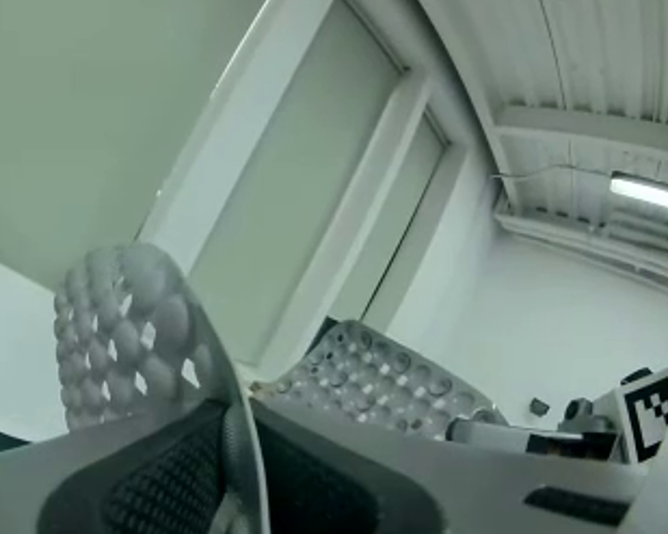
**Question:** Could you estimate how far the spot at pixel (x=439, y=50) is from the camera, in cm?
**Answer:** 199.4 cm

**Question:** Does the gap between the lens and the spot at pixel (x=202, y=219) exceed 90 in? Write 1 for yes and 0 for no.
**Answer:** 0

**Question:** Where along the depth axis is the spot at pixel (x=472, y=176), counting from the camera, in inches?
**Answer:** 112.9 in

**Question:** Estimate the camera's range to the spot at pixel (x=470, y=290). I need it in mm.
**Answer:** 3665 mm

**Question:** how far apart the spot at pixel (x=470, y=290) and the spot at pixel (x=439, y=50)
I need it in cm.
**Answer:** 246.0 cm

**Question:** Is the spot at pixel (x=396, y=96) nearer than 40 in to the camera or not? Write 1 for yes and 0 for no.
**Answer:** 0

